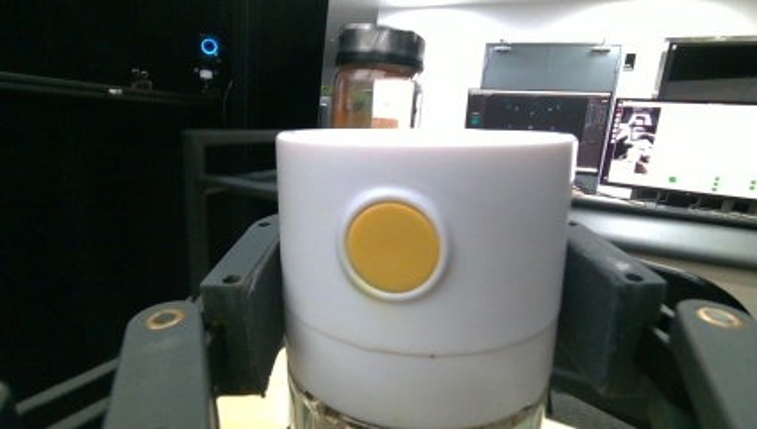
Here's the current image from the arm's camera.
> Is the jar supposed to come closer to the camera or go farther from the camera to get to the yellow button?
closer
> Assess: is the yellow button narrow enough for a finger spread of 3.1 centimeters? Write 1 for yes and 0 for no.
1
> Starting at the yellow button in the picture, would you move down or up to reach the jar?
up
